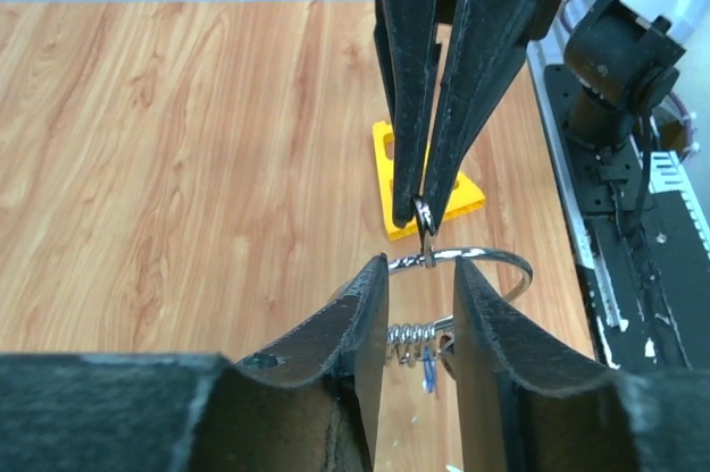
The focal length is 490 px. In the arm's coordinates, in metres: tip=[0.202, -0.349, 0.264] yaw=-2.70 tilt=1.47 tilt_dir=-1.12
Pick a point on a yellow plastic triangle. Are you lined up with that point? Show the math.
Yellow plastic triangle: pixel (465, 202)
Where the gripper would land if lowered straight down: (428, 421)
Offset right in the picture ≈ 0.032 m
Offset up in the picture ≈ 0.184 m
Picture right, in the arm's axes = (cos(yaw), sin(yaw)) = (cos(-2.70), sin(-2.70)) = (-0.904, -0.427)
Picture up, in the arm's axes = (-sin(yaw), cos(yaw)) = (0.427, -0.904)
Move = offset right · picture right + offset up · picture up = 0.032 · (-0.904, -0.427) + 0.184 · (0.427, -0.904) = (0.050, -0.180) m
New position = tip + move = (0.202, -0.349) + (0.050, -0.180) = (0.252, -0.529) m
Length of the move = √(0.050² + (-0.180)²) = 0.187 m
Lined up (within 0.02 m)? 0.187 ≥ 0.02, so no
